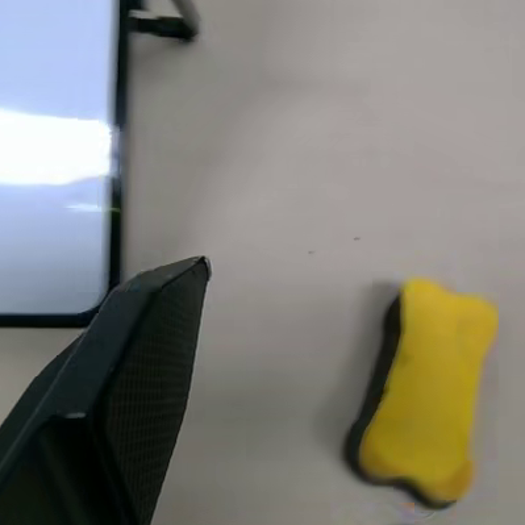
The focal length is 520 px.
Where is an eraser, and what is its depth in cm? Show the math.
Pixel: (425, 388)
Opposite edges: (399, 488), (461, 294)
Size in pixels = √((461 - 399)² + (488 - 294)²) = 204 px
True size ≈ 7.3 cm
Depth = focal length · true size / size in pixels = 520 · 7.3 / 204 = 18.6 cm
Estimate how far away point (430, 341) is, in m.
0.187
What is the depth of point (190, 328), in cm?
9.2
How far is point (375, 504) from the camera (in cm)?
17.0
